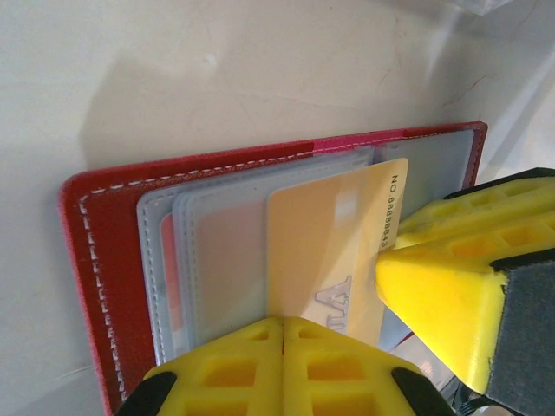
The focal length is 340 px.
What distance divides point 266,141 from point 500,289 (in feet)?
0.212

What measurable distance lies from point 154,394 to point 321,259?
0.178 ft

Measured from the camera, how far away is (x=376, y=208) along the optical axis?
0.107m

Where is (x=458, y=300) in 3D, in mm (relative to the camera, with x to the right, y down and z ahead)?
(45, 23, 85)

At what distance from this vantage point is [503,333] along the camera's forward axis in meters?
0.081

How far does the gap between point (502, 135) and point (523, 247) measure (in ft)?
0.391

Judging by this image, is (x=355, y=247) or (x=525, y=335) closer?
(x=525, y=335)

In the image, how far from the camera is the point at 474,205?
0.392 ft

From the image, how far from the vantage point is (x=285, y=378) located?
6.2cm

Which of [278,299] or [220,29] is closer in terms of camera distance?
[220,29]

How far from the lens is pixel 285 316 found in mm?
94

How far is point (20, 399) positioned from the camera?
66 millimetres

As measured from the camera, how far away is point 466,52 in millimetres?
127

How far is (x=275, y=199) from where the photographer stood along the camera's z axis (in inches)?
3.13

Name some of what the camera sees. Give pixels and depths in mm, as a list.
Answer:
- orange-yellow credit card [329, 234]: 96 mm

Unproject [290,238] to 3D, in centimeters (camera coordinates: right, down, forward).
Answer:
(0.3, 0.8, 8.6)

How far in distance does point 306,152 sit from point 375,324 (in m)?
0.079

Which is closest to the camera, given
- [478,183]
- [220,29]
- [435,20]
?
[220,29]
